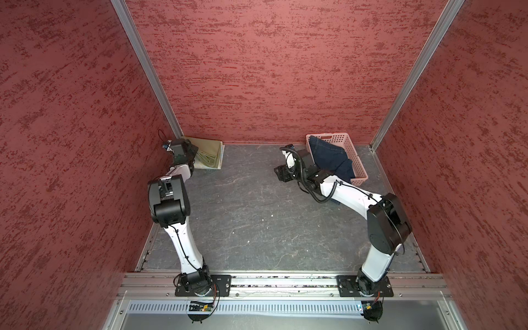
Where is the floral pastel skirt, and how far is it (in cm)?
(223, 146), 121.8 cm
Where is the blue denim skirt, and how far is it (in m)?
(324, 151), 1.174 m
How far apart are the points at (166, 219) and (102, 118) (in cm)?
42.0
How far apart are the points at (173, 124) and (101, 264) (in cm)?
72.2
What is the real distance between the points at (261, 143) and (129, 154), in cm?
70.3
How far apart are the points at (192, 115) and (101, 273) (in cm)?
78.8
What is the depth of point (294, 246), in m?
0.852
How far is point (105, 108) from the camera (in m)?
0.679
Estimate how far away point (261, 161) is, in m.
1.159
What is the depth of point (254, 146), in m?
1.236
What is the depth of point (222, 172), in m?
1.105
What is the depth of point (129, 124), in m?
0.791
